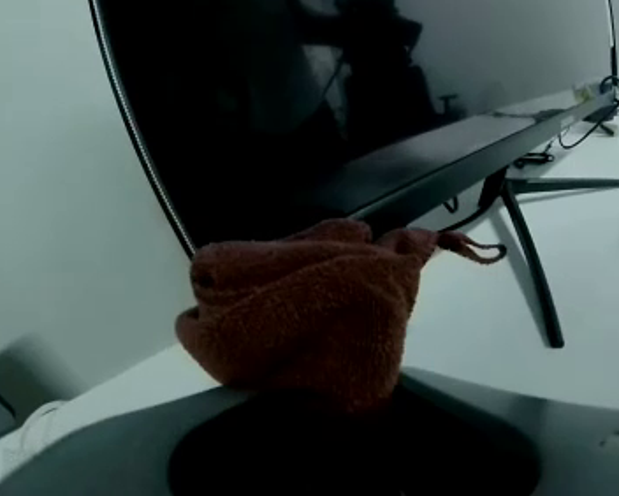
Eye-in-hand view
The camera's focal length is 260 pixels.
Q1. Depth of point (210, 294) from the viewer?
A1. Roughly 9 centimeters from the viewpoint.

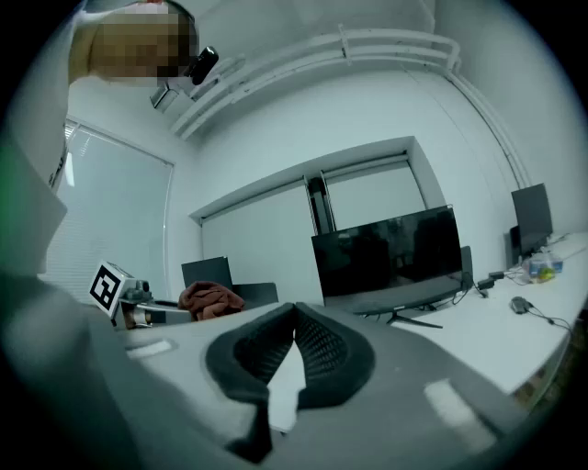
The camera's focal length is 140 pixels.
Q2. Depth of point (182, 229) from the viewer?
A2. Roughly 126 centimeters from the viewpoint.

